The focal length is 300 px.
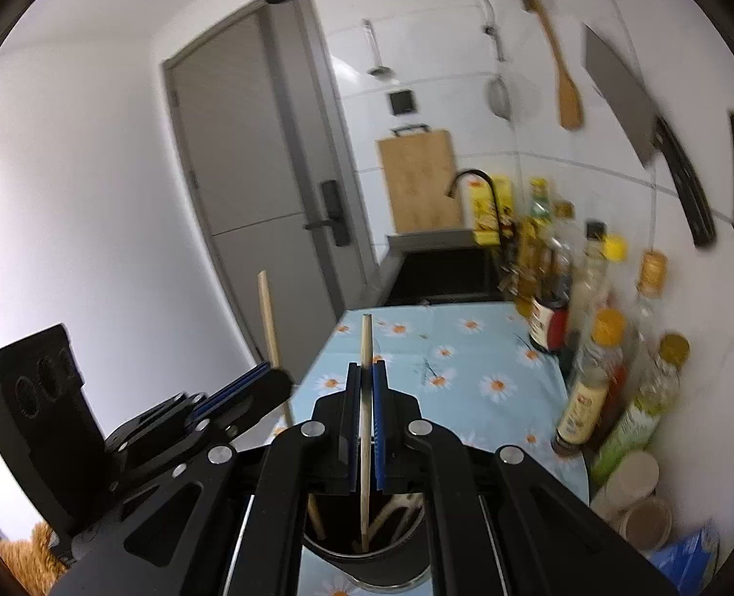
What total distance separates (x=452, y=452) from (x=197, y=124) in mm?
1615

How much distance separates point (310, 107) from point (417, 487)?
122.7cm

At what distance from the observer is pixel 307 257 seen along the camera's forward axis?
4.321 ft

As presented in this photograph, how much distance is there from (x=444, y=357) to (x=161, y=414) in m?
0.467

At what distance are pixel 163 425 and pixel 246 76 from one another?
138.2cm

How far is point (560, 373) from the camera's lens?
0.394 meters

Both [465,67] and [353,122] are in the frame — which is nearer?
[465,67]

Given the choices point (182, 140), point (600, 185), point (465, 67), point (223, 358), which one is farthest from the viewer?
point (223, 358)

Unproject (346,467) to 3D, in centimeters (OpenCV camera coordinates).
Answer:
(-0.5, 4.5, 7.0)

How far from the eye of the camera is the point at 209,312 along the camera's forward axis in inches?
59.44

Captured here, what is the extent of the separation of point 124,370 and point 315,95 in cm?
142.3

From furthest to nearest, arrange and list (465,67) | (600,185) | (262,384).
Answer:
(465,67)
(600,185)
(262,384)

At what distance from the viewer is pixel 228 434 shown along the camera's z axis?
0.109m

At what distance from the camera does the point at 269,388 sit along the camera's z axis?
5.06 inches

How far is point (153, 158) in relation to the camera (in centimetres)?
108.5

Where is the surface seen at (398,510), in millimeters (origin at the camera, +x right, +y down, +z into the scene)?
(26, 174, 196)

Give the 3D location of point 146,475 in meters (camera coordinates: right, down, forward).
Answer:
(-0.090, 0.073, 0.079)

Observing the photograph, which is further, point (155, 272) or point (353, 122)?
point (155, 272)

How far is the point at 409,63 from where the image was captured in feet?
2.578

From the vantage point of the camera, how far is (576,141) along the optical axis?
0.363m

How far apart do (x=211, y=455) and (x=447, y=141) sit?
3.466 feet

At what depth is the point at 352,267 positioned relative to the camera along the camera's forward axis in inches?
50.26

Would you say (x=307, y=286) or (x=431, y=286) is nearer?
(x=431, y=286)
